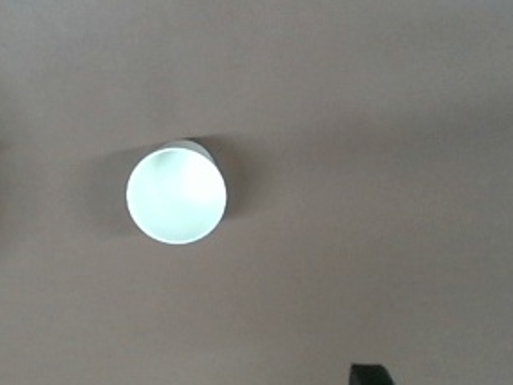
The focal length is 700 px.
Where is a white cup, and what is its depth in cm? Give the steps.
Location: (174, 194)
Edge pixels: (132, 217), (220, 174)
Apparent size = √((220 - 132)² + (217 - 174)²) = 98 px
True size ≈ 7.6 cm
Distance from the camera = focal length · true size / apparent size = 700 · 7.6 / 98 = 54.3 cm
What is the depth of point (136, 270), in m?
0.644
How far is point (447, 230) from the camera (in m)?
0.622
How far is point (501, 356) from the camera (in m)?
0.641
